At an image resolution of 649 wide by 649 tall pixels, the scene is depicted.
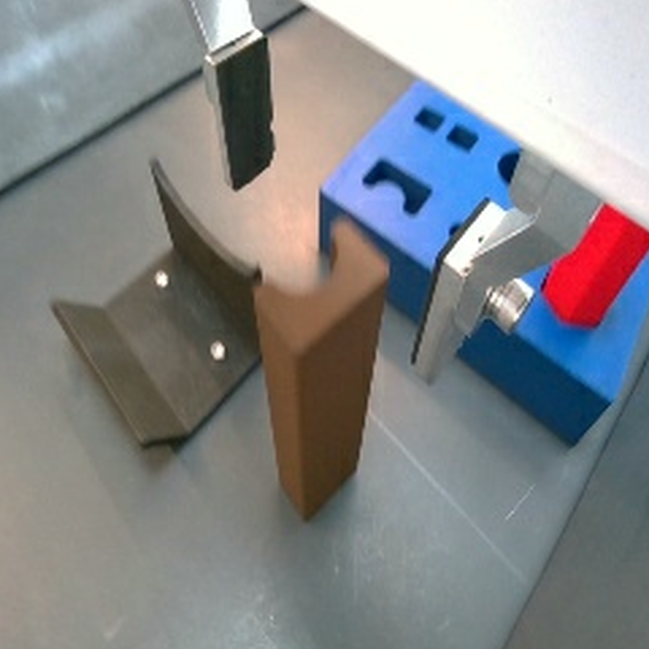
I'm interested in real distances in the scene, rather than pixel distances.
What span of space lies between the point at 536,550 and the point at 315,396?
0.183m

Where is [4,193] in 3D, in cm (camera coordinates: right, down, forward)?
(-31.5, -9.7, 40.2)

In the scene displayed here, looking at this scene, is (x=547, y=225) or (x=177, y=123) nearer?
(x=547, y=225)

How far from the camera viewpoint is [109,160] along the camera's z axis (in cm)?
42.6

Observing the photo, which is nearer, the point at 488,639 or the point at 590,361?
the point at 488,639

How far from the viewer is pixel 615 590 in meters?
0.223

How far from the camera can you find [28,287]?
35.0 centimetres

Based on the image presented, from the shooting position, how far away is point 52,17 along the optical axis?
1.376 ft

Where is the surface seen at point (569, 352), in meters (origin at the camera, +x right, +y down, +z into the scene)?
(0.156, 0.014, 0.272)

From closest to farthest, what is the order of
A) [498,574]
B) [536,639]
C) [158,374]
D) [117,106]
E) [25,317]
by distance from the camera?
[536,639]
[498,574]
[158,374]
[25,317]
[117,106]

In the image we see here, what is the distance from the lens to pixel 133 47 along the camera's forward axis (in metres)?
0.457

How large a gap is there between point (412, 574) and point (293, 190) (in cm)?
27.5

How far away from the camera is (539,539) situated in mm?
268

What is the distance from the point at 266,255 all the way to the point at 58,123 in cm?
25.1

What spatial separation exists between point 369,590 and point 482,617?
0.067 meters

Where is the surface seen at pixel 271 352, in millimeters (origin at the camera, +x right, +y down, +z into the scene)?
(-21, 9, 169)

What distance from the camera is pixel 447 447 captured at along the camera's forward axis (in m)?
0.294

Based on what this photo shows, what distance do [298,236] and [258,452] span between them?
0.158m

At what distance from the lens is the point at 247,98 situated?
14.8 centimetres

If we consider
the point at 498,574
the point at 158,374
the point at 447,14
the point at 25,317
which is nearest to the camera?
the point at 447,14

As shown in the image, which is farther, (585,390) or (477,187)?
(477,187)

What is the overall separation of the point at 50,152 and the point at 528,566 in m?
0.496

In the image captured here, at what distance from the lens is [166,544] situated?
0.261 meters
